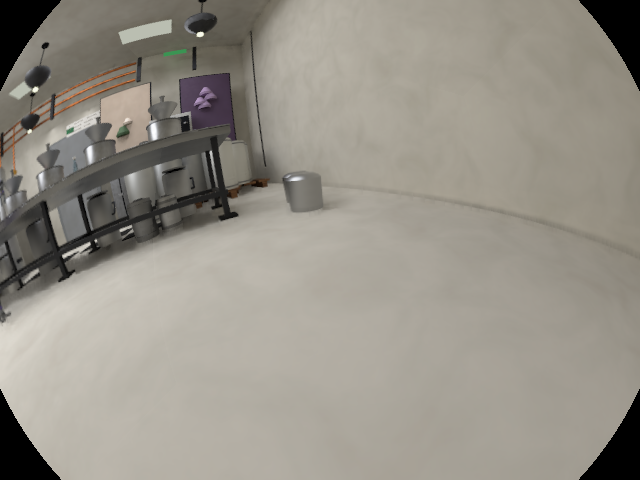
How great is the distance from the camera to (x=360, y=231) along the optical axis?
113.1cm

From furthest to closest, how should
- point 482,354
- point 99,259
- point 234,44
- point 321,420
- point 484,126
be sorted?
point 234,44, point 99,259, point 484,126, point 482,354, point 321,420

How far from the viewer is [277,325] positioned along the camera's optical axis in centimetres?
54.2

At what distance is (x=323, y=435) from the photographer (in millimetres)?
254

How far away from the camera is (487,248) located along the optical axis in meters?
0.751

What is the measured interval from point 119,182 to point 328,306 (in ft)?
15.328

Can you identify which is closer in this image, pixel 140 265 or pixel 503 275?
pixel 503 275

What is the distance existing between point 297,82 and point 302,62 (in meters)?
0.347

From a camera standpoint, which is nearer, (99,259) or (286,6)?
(99,259)

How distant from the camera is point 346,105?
2077mm

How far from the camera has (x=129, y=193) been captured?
2178 millimetres

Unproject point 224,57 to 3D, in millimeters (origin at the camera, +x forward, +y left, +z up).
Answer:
(3864, 2608, 4985)

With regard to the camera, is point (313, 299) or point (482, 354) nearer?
point (482, 354)

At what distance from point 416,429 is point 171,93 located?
6.465m

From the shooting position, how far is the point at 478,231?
0.928 metres

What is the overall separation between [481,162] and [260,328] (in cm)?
169.0

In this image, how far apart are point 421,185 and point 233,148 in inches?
128.79

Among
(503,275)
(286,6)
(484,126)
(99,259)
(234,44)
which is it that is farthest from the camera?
(234,44)

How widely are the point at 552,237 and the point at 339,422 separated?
4.646 ft

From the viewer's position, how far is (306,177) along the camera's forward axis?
1571mm

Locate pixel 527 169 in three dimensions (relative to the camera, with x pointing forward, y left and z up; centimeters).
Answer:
(87.5, -138.3, 47.0)

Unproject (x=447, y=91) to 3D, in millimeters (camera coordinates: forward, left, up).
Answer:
(1146, -982, 1144)

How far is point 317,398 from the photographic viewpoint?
33.0 cm
